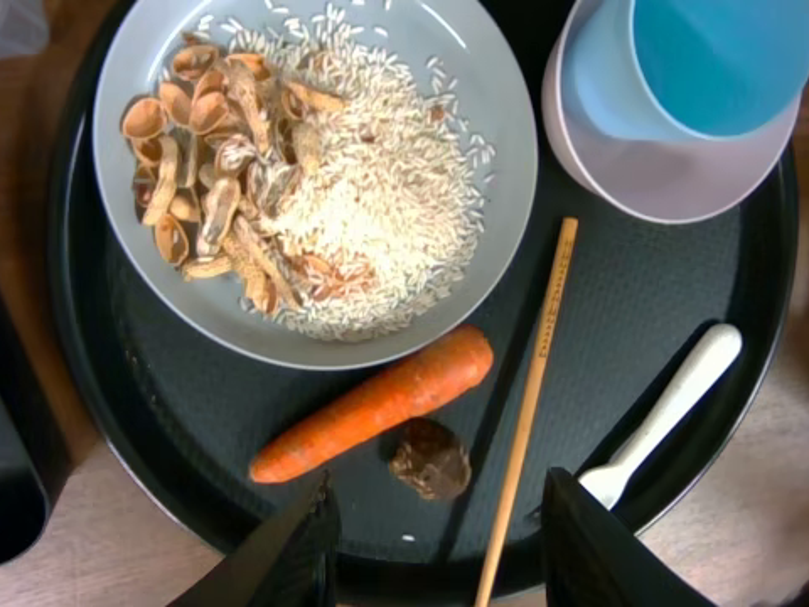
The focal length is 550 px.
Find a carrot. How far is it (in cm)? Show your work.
Pixel: (378, 405)
Opposite edges: (252, 478), (489, 345)
Size in pixels = √((489 - 252)² + (478 - 345)²) = 272 px
Real size ≈ 13.0 cm
Distance = focal length · real size / size in pixels = 550 · 13.0 / 272 = 26.3 cm
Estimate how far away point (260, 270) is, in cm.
24.3
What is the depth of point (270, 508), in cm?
27.8
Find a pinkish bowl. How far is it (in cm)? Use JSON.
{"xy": [646, 188], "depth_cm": 25.4}
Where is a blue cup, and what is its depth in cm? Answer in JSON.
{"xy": [713, 59], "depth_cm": 20.9}
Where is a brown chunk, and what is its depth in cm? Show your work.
Pixel: (430, 459)
Opposite edges: (399, 436), (465, 486)
Size in pixels = √((465 - 399)² + (486 - 436)²) = 83 px
Real size ≈ 4.2 cm
Distance = focal length · real size / size in pixels = 550 · 4.2 / 83 = 27.8 cm
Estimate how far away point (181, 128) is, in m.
0.23
